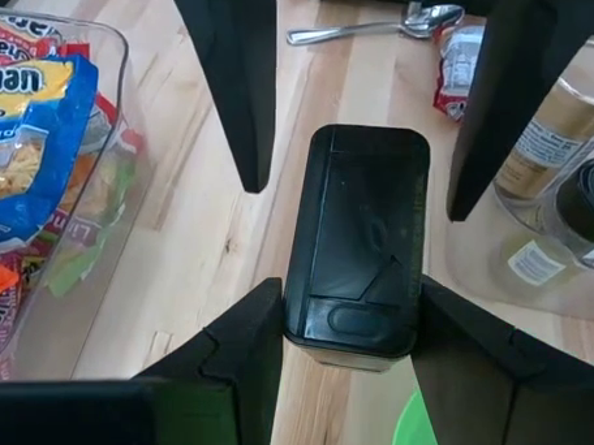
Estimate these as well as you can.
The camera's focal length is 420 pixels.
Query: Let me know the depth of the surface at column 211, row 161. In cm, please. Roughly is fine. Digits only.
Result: 35
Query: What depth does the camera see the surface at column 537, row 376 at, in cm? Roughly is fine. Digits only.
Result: 6
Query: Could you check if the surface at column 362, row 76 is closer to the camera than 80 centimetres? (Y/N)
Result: Y
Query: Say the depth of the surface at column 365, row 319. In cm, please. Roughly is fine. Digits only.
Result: 9
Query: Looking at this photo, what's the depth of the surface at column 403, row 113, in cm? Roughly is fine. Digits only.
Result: 38
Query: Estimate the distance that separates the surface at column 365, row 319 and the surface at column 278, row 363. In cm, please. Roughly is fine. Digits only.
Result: 2
